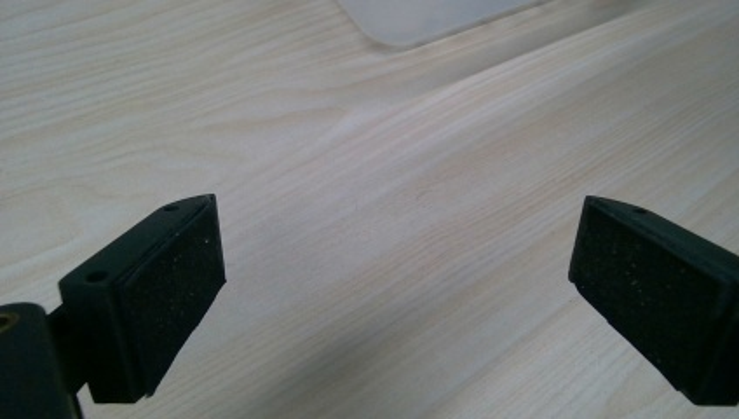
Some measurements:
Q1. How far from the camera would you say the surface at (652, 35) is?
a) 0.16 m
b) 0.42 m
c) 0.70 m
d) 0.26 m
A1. d

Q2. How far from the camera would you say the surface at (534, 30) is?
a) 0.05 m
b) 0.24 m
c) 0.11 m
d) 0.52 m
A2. b

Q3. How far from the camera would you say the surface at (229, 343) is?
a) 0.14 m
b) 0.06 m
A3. a

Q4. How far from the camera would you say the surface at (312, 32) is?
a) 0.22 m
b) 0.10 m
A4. a

